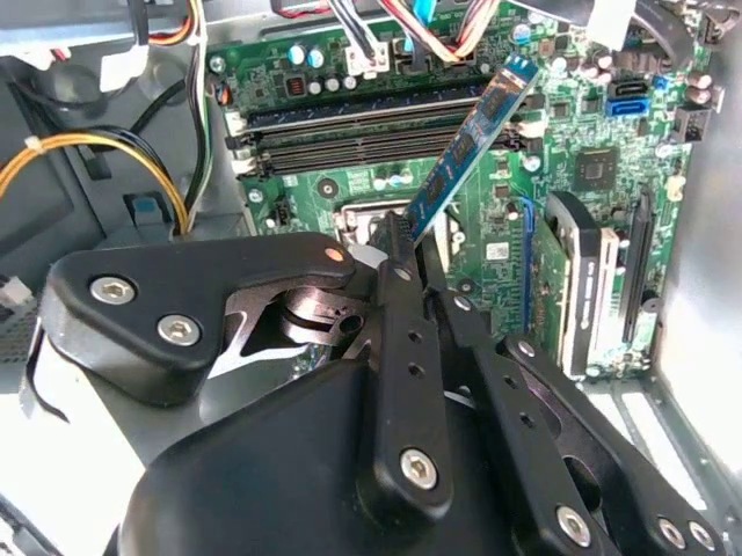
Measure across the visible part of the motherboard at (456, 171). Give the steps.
Physical size ≈ 25.0 cm
Endpoints: (227, 126), (677, 216)
Size in the image = √((677 − 227)² + (216 − 126)²) = 459 px
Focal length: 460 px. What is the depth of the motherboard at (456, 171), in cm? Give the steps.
Depth = focal length × physical size / size in the image = 460 × 25.0 / 459 = 25.1 cm
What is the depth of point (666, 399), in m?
0.30
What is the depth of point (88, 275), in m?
0.07
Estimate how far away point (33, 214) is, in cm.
25.0
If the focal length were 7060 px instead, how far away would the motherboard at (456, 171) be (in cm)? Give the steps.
Depth = focal length × physical size / size in the image = 7060 × 25.0 / 459 = 384.5 cm
